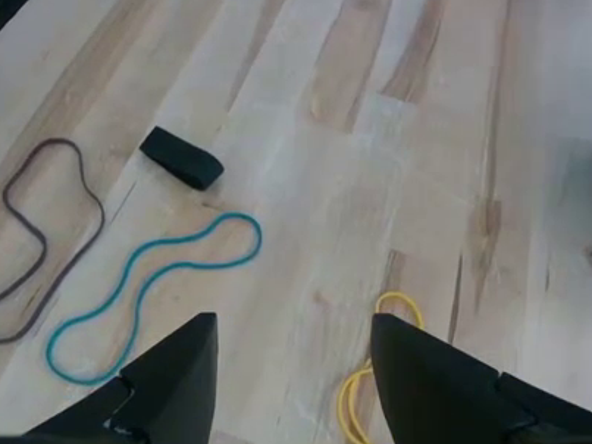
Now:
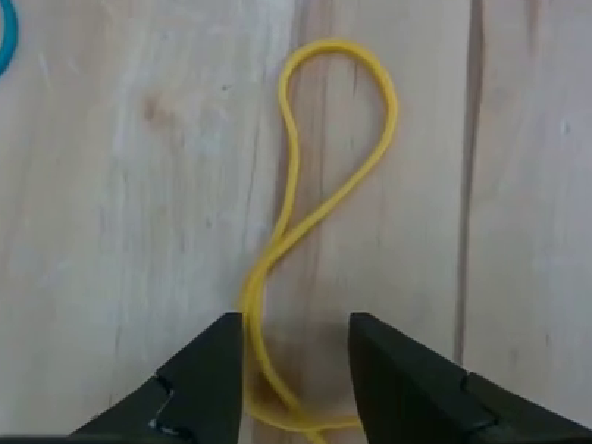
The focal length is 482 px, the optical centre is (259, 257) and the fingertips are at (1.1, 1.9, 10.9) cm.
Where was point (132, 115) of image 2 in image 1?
[309, 296]
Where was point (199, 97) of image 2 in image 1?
[340, 297]
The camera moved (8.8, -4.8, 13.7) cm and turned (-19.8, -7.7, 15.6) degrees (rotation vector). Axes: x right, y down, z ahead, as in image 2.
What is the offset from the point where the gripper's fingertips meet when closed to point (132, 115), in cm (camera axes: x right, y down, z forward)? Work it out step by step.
Match in image 1: (309, 296)
Lens distortion: small
With the camera's turn undone = (309, 296) rotated by (19.8, 7.7, -15.6) degrees = (364, 102)
Parallax in x = 364 − 132 = 232 px
Pixels from centre = 364 − 259 = 105 px
Depth = (focal length × move right − pixels from centre × move ahead) / parallax = (482 × 8.8 − 105 × 13.7) / 232 = (4241.6 − 1438.5) / 232 = 2803.1 / 232 = 12.1 cm
Right of the camera = (x − centre x) × depth / focal length = (132 − 259) × 12.1 / 482 = -3.2 cm
Down from the camera = (y − centre y) × depth / focal length = (115 − 257) × 12.1 / 482 = -3.6 cm
Offset = (right, down, depth) − fingertips = (-3.2, -3.6, 12.1) − (1.1, 1.9, 10.9) = (-4.3, -5.5, 1.2) cm
Between the fingers? no
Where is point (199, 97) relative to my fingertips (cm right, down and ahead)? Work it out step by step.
Match in image 1: (340, 297)
Lens distortion: small
With the camera's turn undone = (340, 297) rotated by (19.8, 7.7, -15.6) degrees = (398, 93)
Parallax in x = 398 − 199 = 199 px
Pixels from centre = 398 − 259 = 139 px
Depth = (focal length × move right − pixels from centre × move ahead) / parallax = (482 × 8.8 − 139 × 13.7) / 199 = (4241.6 − 1904.3) / 199 = 2337.3 / 199 = 11.7 cm
Right of the camera = (x − centre x) × depth / focal length = (199 − 259) × 11.7 / 482 = -1.5 cm
Down from the camera = (y − centre y) × depth / focal length = (97 − 257) × 11.7 / 482 = -3.9 cm
Offset = (right, down, depth) − fingertips = (-1.5, -3.9, 11.7) − (1.1, 1.9, 10.9) = (-2.6, -5.8, 0.8) cm
Between the fingers? no
